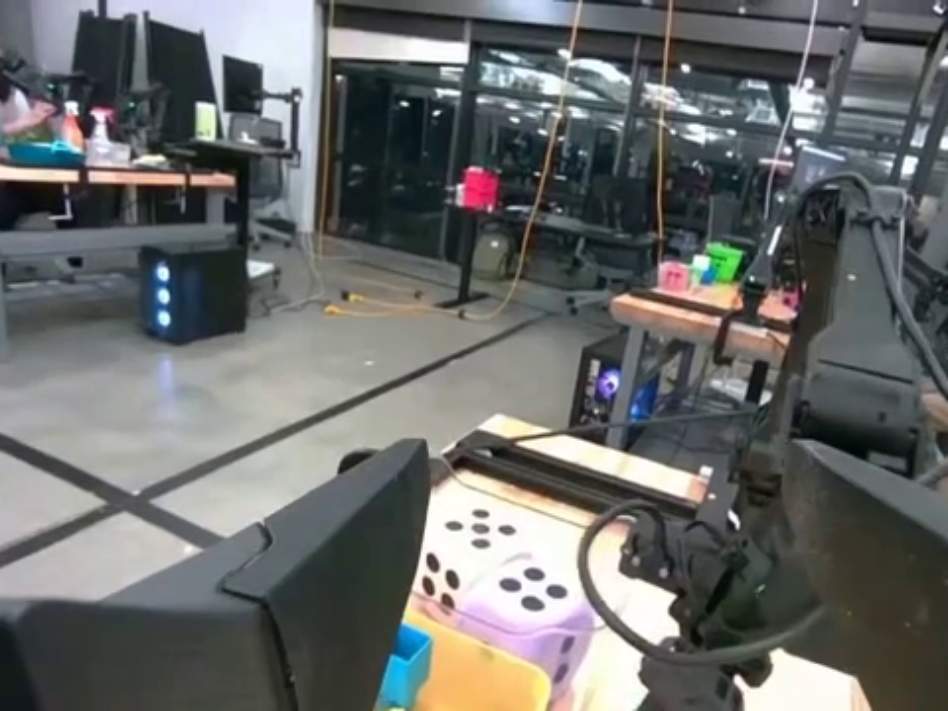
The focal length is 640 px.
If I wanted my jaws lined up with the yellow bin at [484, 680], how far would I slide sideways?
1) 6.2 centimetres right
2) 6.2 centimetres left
2)
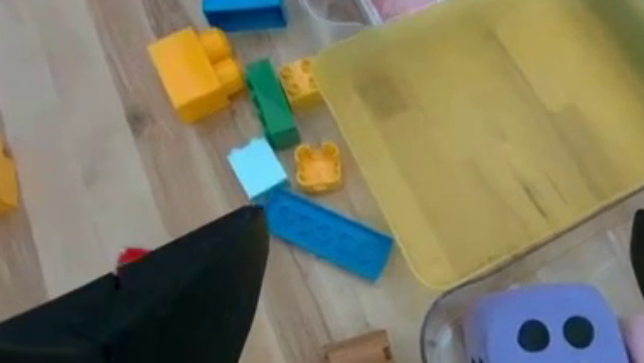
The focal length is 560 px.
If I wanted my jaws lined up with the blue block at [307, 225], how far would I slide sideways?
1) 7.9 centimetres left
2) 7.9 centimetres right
1)
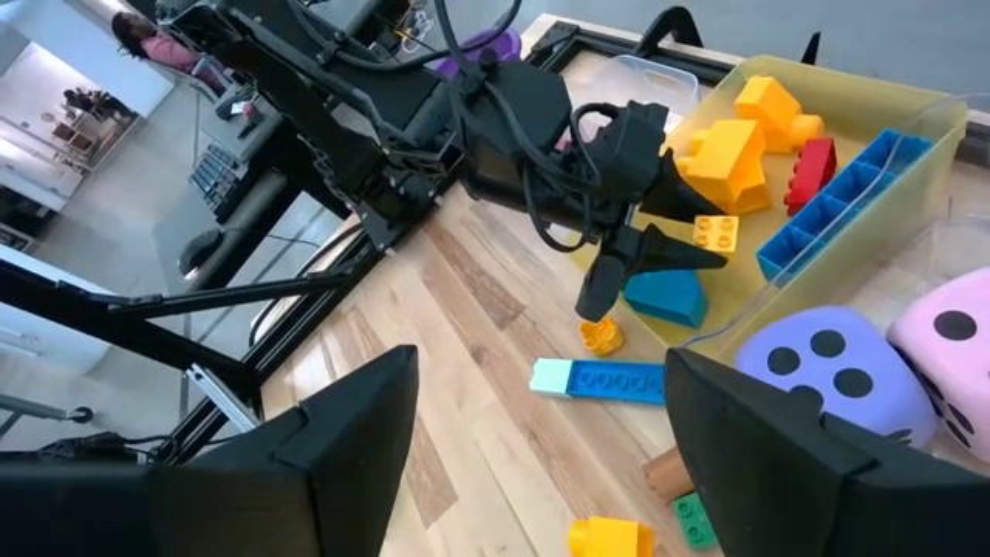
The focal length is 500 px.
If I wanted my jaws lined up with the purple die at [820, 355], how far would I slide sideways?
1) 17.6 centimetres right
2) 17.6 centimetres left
1)
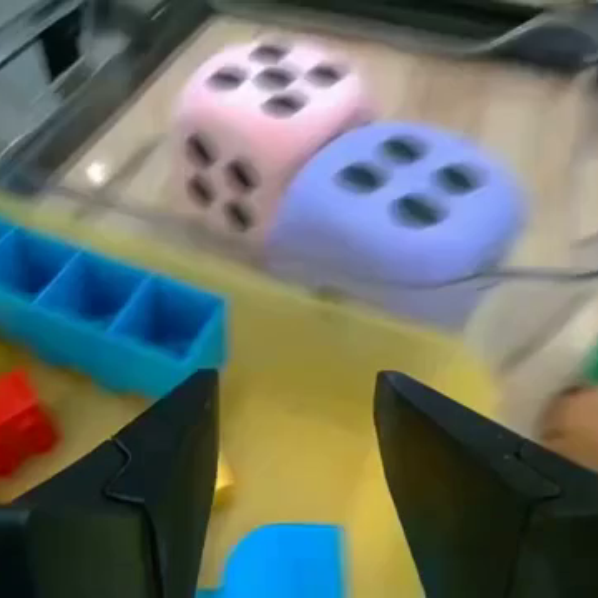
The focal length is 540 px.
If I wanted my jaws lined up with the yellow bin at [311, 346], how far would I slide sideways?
1.2 centimetres right.
